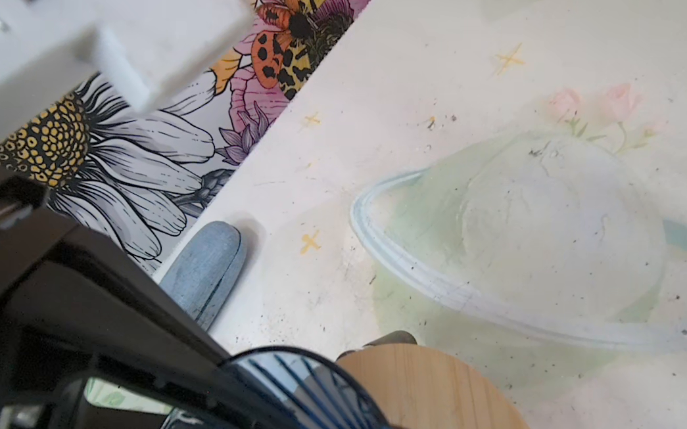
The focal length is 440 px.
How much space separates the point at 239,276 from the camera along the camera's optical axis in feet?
1.390

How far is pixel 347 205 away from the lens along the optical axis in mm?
396

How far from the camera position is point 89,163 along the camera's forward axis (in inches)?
19.44

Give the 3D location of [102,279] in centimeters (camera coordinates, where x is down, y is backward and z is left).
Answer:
(1.7, -12.0, 5.9)

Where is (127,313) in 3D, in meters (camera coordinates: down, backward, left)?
(0.023, -0.113, 0.051)

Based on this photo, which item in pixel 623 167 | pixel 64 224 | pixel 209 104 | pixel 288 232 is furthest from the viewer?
pixel 209 104

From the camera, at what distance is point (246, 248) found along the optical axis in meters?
0.424

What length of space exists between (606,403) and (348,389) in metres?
0.177

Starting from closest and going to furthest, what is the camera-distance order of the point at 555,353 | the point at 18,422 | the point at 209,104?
the point at 18,422 → the point at 555,353 → the point at 209,104

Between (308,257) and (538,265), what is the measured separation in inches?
7.62

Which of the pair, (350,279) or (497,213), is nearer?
(497,213)

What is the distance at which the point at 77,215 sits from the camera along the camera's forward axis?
50.3 cm

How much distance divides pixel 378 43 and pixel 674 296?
0.356 meters

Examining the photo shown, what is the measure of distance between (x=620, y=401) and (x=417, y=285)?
0.497 ft

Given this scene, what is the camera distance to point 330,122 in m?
0.462

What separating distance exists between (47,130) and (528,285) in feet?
1.451

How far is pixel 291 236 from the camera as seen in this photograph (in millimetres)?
413

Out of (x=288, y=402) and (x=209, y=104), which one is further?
(x=209, y=104)

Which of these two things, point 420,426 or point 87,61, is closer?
point 87,61

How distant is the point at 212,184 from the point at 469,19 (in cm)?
33.2

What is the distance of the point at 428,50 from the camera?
1.434ft

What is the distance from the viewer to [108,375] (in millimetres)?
102

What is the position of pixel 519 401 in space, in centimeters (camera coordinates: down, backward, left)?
(10.4, -23.9, -10.5)
